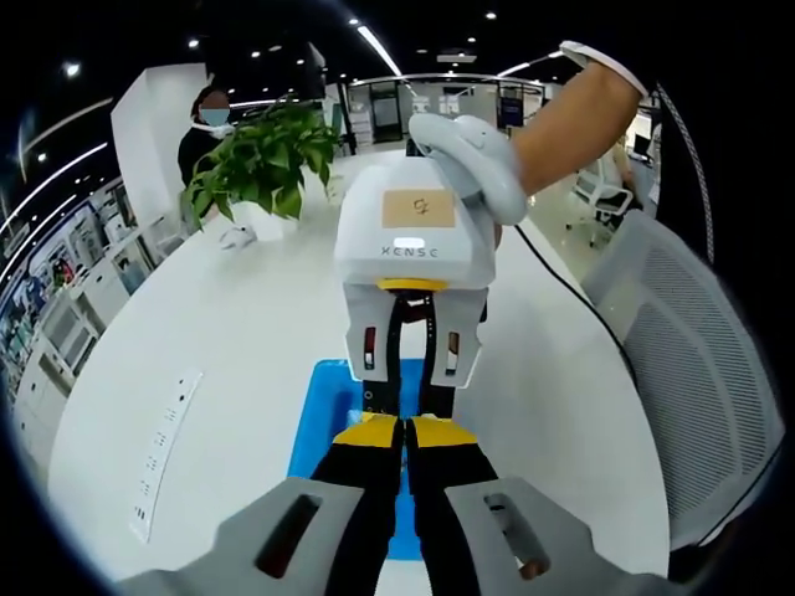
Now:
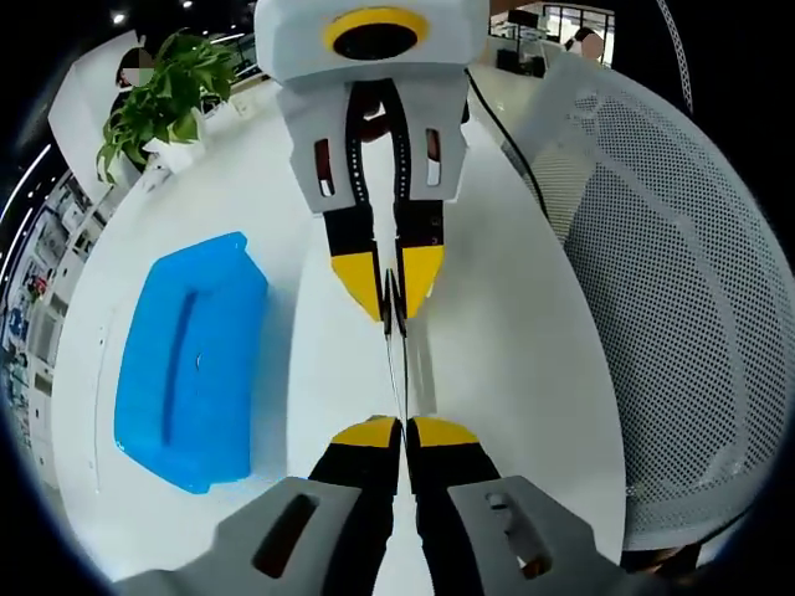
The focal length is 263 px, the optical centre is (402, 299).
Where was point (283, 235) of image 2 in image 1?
hidden
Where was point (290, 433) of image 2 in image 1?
hidden
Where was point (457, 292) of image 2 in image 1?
[573, 402]
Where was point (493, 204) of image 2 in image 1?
[584, 338]
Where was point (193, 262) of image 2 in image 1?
hidden
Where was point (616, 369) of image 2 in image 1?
[654, 438]
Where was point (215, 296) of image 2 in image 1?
hidden
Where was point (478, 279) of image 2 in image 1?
[583, 393]
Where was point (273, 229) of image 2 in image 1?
hidden
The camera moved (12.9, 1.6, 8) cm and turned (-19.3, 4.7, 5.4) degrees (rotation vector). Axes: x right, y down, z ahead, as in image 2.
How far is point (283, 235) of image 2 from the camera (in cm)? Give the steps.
In image 1: hidden, so can't triangulate
Depth by eye ≈ 22.0 cm
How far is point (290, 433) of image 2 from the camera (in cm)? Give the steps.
In image 1: hidden, so can't triangulate
Depth by eye ≈ 13.5 cm
